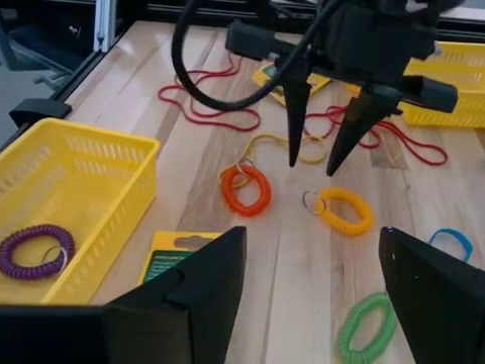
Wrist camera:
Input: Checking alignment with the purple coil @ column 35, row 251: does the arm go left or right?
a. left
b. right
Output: a. left
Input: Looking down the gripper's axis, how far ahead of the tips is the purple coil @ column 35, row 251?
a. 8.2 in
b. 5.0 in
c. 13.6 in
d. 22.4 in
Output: b. 5.0 in
